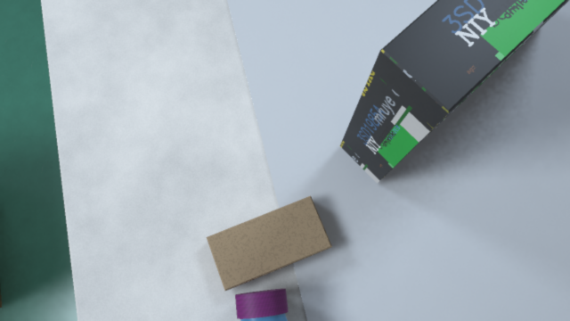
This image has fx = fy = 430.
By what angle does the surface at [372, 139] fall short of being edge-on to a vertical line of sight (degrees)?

0°

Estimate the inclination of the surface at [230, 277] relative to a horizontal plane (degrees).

0°

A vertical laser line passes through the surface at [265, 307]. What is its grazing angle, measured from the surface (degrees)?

78°

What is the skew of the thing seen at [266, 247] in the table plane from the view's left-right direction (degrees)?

22°

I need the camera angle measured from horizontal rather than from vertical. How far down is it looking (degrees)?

75°

